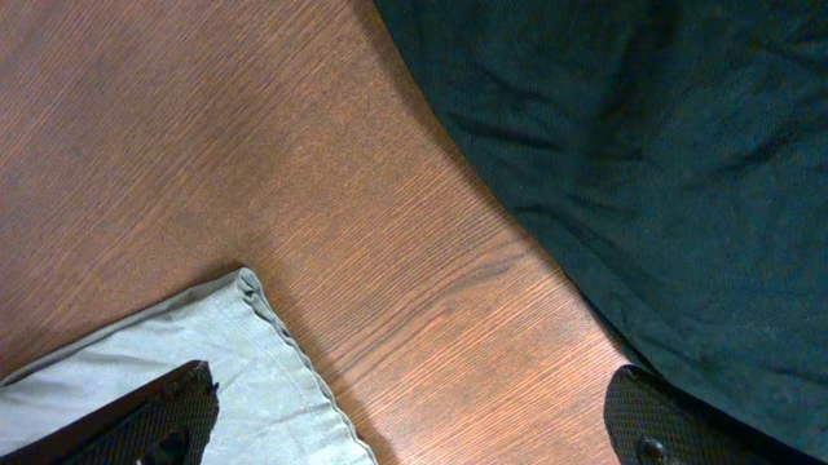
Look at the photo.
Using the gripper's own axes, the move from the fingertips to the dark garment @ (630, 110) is 12.5 centimeters to the right, 3.5 centimeters up and 17.5 centimeters forward.
